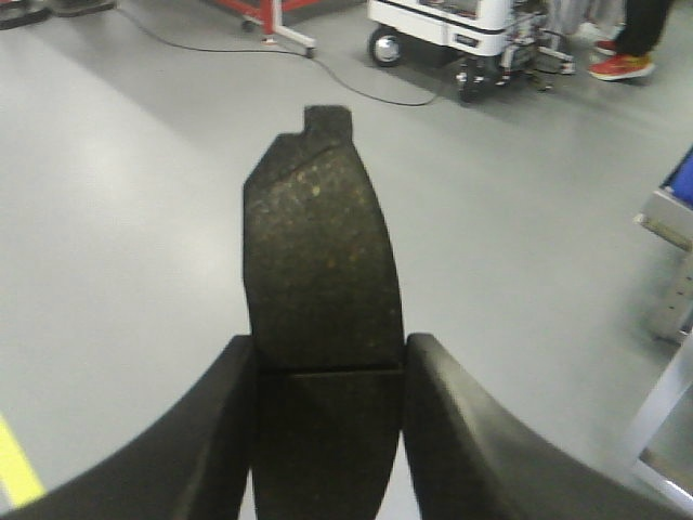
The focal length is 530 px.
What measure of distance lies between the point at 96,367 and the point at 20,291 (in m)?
0.39

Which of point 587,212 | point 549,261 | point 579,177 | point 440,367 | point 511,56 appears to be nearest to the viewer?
point 440,367

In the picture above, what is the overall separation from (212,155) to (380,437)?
2044 mm

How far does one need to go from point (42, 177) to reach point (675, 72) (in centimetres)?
301.4

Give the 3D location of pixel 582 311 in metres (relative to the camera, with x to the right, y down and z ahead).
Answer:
(0.693, 0.209, 1.491)

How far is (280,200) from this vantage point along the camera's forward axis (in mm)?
112

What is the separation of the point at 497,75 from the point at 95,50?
2058 millimetres

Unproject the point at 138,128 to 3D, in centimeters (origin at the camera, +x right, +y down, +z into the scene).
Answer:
(-80.7, -44.8, 221.9)

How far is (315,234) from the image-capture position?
0.365ft

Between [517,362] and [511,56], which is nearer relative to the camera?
[517,362]

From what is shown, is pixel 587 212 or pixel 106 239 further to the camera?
pixel 587 212

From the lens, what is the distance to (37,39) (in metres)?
2.94

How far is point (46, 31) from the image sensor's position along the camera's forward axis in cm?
303.1

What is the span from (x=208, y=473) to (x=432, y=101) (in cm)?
253.5

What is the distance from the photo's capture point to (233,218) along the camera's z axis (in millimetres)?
1772

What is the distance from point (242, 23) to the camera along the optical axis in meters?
3.17

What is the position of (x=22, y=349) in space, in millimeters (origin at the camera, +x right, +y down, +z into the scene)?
(-777, 283, 1346)

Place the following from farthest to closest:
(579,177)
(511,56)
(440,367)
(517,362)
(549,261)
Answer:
(511,56), (579,177), (549,261), (517,362), (440,367)

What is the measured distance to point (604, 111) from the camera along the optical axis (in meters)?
2.43

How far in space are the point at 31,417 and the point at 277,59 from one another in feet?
6.99

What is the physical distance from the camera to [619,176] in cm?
202.6

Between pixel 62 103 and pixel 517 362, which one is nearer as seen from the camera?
pixel 517 362

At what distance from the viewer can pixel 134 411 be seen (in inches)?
47.99
